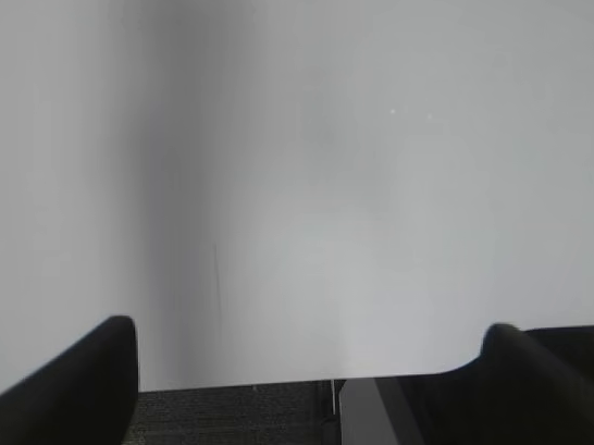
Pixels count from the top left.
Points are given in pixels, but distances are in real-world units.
> How far do you reckon the spot at 89,159 is from the spot at 358,32?
~17.3 centimeters.
> In this picture, how far from the camera is the spot at 89,159?
~31.3 centimeters.
> Can you tell how far the spot at 280,141 is from the camera?
~31.1 centimeters.
